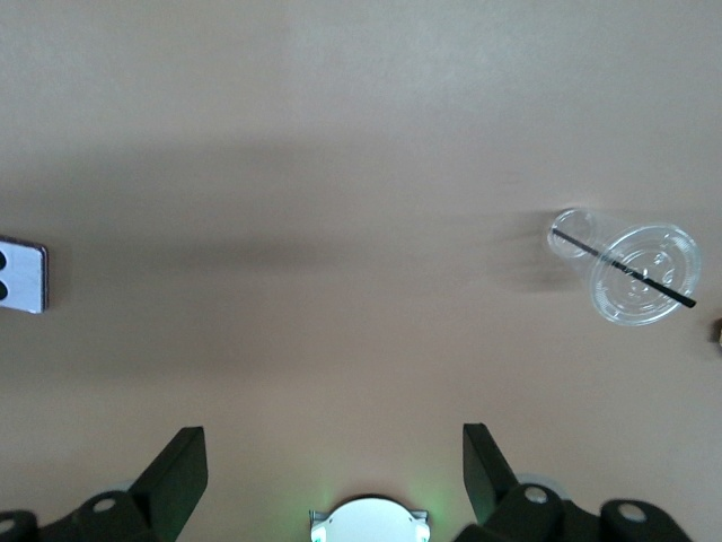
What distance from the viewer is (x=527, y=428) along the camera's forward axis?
62.6 centimetres

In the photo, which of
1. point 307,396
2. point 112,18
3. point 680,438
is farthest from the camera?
point 680,438

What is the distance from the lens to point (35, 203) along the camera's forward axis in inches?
19.31

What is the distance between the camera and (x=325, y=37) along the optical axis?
0.436 m

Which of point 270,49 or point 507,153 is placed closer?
point 270,49

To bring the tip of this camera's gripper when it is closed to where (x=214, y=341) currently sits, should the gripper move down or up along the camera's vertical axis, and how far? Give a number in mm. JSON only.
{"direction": "down", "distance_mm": 29}

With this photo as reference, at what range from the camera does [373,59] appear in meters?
0.444

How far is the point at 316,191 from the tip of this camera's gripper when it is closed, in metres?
0.366

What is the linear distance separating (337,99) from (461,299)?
0.278 meters

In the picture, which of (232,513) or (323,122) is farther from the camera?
(232,513)

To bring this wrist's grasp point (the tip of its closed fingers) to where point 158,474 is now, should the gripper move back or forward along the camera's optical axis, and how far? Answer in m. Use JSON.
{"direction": "back", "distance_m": 0.047}

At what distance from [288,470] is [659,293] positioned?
1.751 feet

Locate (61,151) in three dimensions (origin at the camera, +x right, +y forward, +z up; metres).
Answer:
(-0.329, 0.471, 0.132)

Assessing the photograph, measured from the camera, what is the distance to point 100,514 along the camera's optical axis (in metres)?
0.099

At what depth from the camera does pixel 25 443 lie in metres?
0.617

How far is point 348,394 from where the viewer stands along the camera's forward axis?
0.598 meters

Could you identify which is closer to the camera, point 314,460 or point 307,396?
point 307,396

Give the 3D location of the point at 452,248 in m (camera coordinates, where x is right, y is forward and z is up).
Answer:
(0.106, 0.522, 0.028)

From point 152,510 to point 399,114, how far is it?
0.431 metres

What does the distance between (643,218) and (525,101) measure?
0.205m

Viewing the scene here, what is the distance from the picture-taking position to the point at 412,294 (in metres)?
0.544

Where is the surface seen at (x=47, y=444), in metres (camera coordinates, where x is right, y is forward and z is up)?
(-0.451, 0.618, -0.245)

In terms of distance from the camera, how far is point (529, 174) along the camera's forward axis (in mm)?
491

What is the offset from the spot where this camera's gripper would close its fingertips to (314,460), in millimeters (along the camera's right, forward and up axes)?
(-62, 476, -216)

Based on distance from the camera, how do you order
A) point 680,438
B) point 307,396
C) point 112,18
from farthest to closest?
point 680,438 > point 307,396 > point 112,18

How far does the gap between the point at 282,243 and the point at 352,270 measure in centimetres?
8.9

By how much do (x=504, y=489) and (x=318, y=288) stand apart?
43.6 cm
